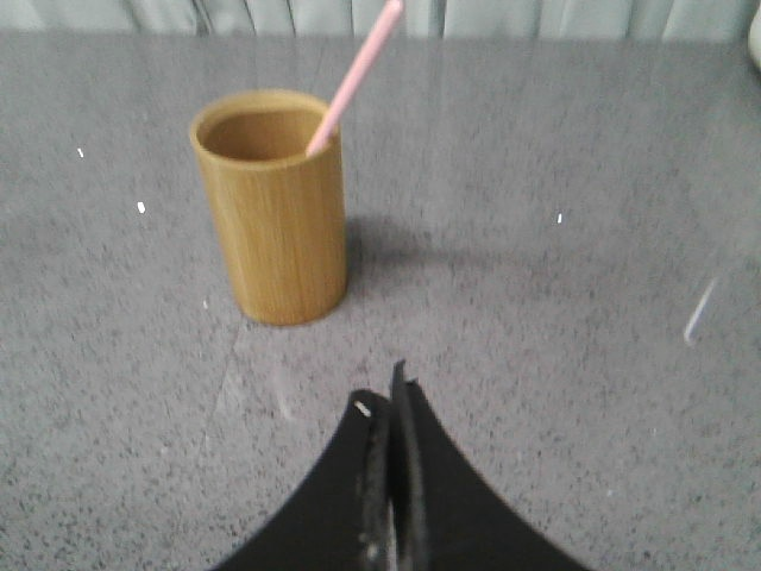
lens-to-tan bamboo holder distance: 31.3 cm
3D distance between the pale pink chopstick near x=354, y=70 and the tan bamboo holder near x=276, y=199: 7.8 cm
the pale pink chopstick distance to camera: 28.1 cm
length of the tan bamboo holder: 14.7 cm
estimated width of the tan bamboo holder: 7.6 cm
